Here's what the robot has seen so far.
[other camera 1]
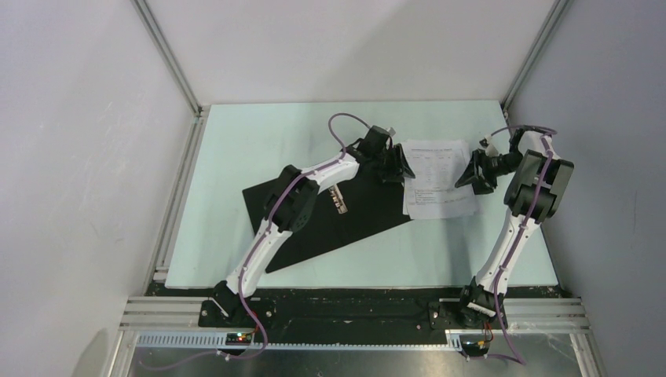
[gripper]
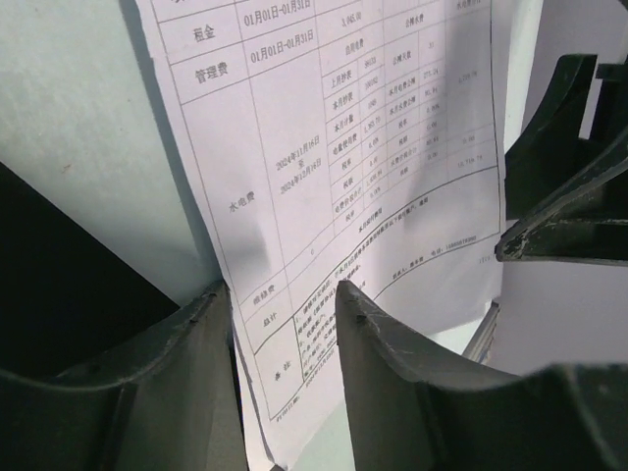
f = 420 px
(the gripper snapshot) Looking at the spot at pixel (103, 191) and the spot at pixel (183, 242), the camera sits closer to the spot at pixel (103, 191).
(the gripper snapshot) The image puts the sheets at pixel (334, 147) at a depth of 17.9 cm.
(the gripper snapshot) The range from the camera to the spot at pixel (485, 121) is 30.6 cm.
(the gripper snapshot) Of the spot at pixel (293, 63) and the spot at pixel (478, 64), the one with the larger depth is the spot at pixel (478, 64).
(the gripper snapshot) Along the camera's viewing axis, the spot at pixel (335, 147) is 18.0 cm out.
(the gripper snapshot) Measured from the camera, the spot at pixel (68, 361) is 10.8 cm away.
